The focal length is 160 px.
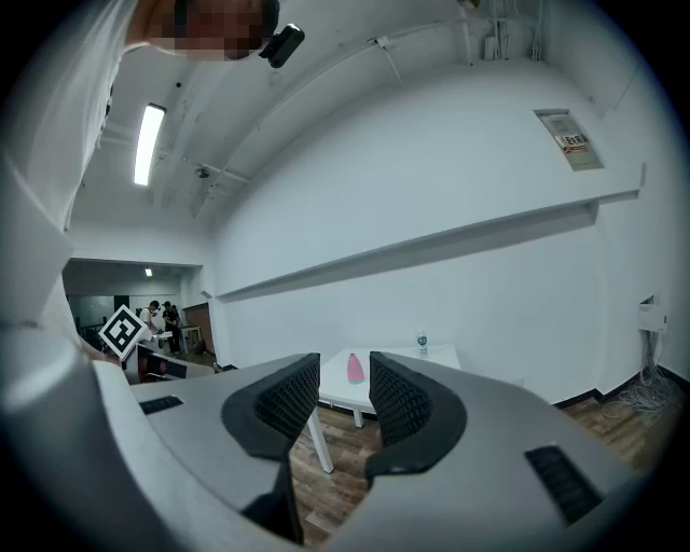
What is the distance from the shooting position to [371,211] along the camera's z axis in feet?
3.74

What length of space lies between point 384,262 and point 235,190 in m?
2.74

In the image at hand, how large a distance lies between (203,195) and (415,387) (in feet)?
12.10

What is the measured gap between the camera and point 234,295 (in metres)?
2.58

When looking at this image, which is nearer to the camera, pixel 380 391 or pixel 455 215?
pixel 380 391

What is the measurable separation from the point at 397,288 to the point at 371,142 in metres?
1.22

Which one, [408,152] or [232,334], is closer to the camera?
[408,152]

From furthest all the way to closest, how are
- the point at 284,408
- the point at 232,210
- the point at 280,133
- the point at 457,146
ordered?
1. the point at 232,210
2. the point at 280,133
3. the point at 457,146
4. the point at 284,408

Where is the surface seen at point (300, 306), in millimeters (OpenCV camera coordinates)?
(-432, 351, 1687)

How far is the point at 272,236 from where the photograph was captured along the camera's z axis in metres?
1.75

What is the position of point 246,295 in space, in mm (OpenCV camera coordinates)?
(-1473, 346, 2329)

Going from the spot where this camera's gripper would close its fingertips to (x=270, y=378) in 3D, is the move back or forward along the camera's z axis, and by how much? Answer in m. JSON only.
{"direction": "back", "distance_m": 0.032}

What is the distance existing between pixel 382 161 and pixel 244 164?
200.2cm

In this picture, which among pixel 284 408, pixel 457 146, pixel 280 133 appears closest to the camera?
pixel 284 408

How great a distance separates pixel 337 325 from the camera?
4.690ft

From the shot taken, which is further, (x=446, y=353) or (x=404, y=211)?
(x=404, y=211)

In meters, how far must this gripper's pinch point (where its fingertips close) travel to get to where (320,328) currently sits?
1.52

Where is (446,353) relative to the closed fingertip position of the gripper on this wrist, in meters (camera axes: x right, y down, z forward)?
(0.656, 0.435, 0.737)

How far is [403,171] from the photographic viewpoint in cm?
101.4

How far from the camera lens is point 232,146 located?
1595mm

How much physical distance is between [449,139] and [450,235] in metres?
0.70

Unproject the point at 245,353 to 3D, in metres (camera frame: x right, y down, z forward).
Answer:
(-1.626, 1.351, 2.390)

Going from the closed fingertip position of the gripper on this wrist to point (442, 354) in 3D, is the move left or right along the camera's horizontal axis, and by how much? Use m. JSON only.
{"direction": "right", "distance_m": 0.626}

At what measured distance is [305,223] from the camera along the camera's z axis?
1.48 metres

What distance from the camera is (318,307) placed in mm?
1551

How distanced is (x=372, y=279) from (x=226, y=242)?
2616 mm

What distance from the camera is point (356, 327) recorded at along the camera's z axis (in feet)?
4.37
